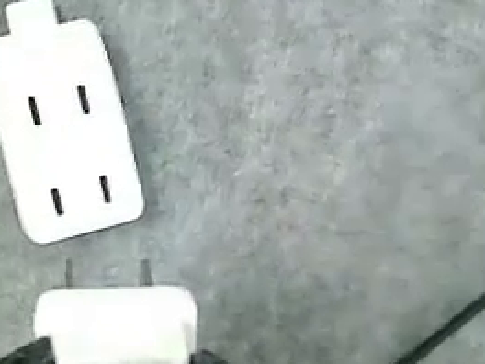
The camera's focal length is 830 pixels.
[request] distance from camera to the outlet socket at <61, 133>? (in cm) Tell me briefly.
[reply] The estimated depth of the outlet socket at <61, 133> from the camera is 19.4 cm.
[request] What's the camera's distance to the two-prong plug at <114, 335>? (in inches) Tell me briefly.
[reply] From where the picture was taken, the two-prong plug at <114, 335> is about 4.9 in away.
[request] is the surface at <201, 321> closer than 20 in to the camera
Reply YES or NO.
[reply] YES
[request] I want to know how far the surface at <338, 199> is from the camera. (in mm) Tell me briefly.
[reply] Relative to the camera, the surface at <338, 199> sits at a depth of 236 mm.
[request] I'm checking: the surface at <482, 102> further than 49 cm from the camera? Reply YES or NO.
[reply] NO
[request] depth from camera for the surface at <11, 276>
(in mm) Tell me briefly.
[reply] The surface at <11, 276> sits 211 mm from the camera.
